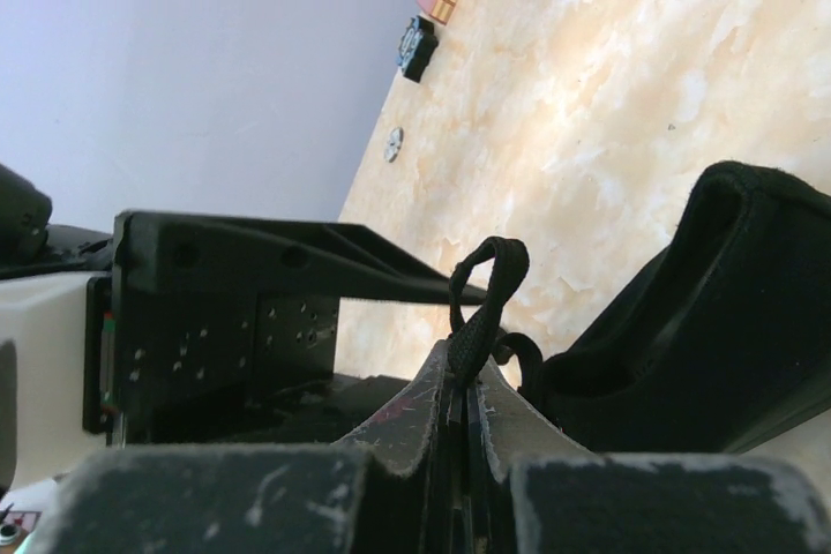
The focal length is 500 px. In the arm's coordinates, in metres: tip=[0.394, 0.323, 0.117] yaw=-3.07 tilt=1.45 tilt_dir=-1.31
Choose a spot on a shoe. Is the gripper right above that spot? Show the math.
Shoe: at (756, 323)
Going straight down, the gripper lands at: (580, 376)
Error right in the image ≈ 0.061 m
Error up in the image ≈ 0.000 m
Image right, in the arm's axes = (cos(yaw), sin(yaw)) = (cos(-3.07), sin(-3.07)) = (-0.997, -0.072)
Image up, in the arm's axes = (-sin(yaw), cos(yaw)) = (0.072, -0.997)
Move = error right × image right + error up × image up = 0.061 × (-0.997, -0.072) + 0.000 × (0.072, -0.997) = (-0.061, -0.004) m
Goal = tip + move = (0.394, 0.323) + (-0.061, -0.004) = (0.333, 0.319) m
Distance to move = √((-0.061)² + (-0.004)²) = 0.061 m
Lined up (within 0.02 m)? 0.061 ≥ 0.02, so no
